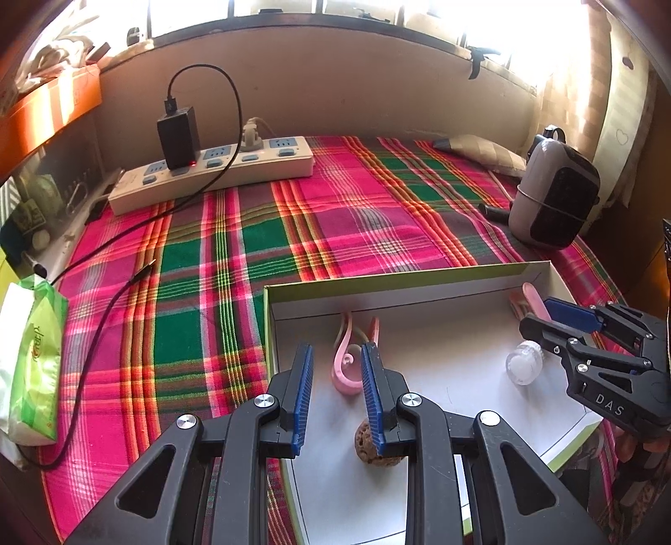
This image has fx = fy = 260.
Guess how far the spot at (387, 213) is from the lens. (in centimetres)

24.0 centimetres

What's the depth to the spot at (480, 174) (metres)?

0.358 metres

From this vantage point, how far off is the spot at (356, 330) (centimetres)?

16.0 centimetres

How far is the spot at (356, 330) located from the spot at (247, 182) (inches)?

8.1 inches

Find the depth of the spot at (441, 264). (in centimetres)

20.8 centimetres

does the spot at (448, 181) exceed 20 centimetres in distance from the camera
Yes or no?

Yes

